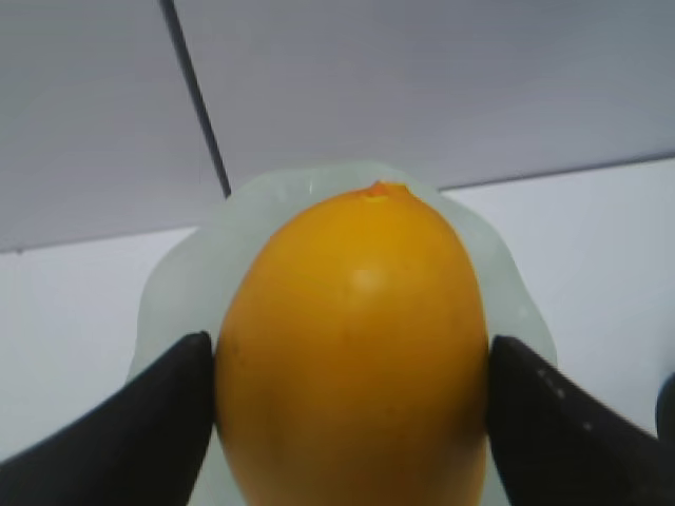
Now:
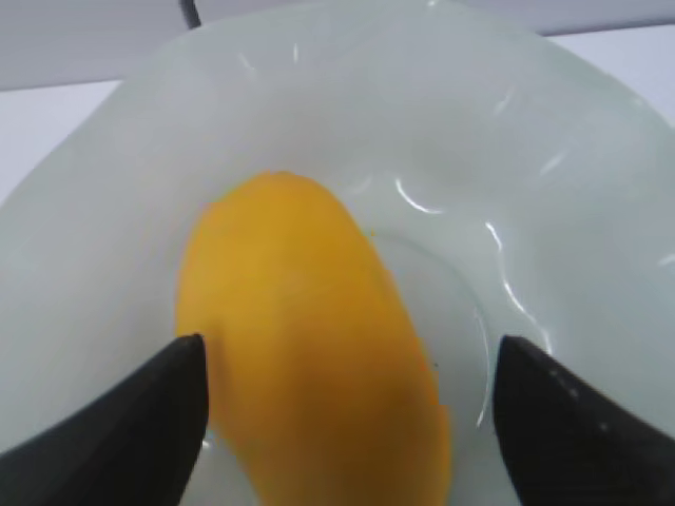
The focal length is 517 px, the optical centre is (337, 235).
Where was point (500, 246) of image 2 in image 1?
hidden
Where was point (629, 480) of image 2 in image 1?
on the gripper
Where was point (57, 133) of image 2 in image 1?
[152, 259]
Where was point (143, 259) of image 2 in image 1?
[210, 329]
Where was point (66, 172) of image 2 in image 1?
[178, 285]
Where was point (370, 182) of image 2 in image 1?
hidden
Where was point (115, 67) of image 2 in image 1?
[187, 221]
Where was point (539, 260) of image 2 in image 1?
hidden
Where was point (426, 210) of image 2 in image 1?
hidden
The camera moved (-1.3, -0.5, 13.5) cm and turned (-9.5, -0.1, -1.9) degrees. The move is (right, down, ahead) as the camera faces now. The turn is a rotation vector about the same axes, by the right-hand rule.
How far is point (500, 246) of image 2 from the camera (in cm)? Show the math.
In image 1: hidden, so can't triangulate
Depth by eye ≈ 18.7 cm
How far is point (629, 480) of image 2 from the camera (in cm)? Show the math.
In image 1: it moves with the camera, so can't triangulate
Depth by eye ≈ 6.8 cm
